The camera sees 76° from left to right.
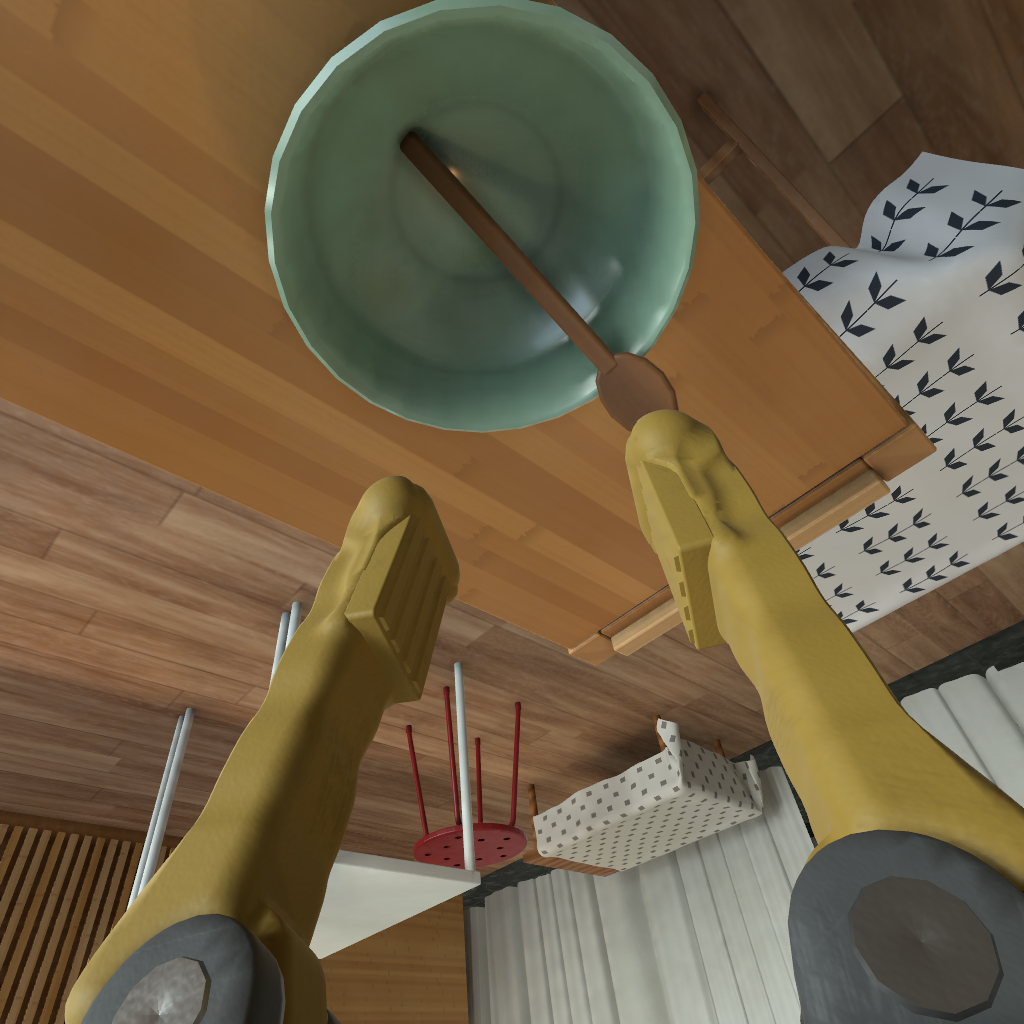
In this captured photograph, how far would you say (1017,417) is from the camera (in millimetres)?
645

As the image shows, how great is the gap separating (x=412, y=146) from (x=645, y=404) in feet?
0.399

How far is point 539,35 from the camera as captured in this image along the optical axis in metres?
0.189

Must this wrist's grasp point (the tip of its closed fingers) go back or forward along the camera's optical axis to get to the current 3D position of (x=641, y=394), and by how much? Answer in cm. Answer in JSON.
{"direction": "forward", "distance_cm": 10.0}

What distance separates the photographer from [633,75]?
0.574ft

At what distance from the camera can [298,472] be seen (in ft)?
1.105

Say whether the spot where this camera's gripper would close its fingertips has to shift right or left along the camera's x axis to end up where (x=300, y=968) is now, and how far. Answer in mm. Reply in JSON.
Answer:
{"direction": "left", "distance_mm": 28}

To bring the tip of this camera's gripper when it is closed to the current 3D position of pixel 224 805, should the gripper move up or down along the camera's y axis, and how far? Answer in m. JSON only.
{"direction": "down", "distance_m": 0.037}

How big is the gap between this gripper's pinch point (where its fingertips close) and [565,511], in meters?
0.245

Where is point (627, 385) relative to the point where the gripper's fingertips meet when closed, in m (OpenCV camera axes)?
(0.037, -0.045, 0.100)

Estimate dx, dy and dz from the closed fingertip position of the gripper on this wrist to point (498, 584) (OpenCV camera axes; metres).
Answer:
(-0.014, 0.048, 0.285)

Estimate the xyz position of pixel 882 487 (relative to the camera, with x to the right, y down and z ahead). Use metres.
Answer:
(0.215, -0.014, 0.376)

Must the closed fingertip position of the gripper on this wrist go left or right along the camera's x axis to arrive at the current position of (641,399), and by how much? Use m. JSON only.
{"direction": "right", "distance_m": 0.042}

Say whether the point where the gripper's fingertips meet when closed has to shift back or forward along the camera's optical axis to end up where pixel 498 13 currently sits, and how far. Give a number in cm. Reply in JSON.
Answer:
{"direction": "forward", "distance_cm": 2.7}

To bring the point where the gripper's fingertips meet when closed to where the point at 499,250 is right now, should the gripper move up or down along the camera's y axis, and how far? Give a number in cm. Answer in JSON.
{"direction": "up", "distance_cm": 9.2}

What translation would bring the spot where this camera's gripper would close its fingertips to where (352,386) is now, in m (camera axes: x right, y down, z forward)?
(-0.062, -0.044, 0.097)

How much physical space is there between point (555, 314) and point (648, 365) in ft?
0.125

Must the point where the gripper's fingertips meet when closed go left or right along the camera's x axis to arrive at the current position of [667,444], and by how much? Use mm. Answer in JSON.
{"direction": "right", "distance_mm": 22}

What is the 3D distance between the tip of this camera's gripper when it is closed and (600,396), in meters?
0.116
